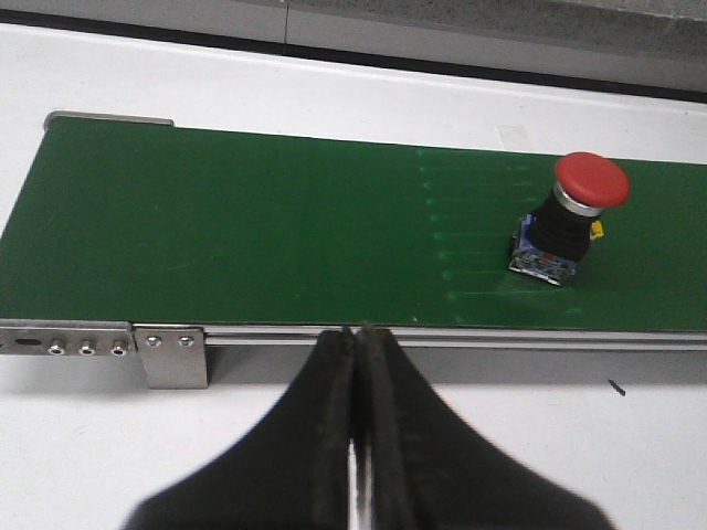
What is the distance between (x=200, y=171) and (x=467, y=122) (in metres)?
0.289

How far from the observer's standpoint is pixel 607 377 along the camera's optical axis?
0.374 meters

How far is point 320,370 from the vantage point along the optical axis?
0.315 ft

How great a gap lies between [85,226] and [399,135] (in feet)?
0.950

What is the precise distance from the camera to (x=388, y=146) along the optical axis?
0.385m

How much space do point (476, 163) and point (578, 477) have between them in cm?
21.1

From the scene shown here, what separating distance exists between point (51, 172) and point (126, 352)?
0.125 meters

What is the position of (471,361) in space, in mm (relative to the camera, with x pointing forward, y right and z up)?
(366, 79, -82)

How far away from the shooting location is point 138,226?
1.008 feet

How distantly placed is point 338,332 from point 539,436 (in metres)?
0.275

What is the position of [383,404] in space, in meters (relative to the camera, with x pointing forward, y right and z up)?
(0.082, 0.004, -0.025)

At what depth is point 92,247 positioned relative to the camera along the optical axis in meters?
0.294

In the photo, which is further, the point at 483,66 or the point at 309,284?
the point at 483,66

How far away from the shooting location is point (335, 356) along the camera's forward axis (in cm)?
10.1

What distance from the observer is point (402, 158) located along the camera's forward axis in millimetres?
379

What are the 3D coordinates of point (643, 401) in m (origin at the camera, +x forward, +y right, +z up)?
(0.366, 0.194, -0.108)

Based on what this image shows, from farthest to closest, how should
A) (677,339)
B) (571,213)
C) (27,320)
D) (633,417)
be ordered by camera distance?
(633,417), (677,339), (571,213), (27,320)

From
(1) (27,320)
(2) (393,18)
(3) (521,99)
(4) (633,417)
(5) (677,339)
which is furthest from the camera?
(3) (521,99)

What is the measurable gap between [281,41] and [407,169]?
0.843ft

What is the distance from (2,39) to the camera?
49.5 cm

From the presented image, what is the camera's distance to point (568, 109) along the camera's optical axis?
0.568m

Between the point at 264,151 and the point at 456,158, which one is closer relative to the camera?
the point at 264,151
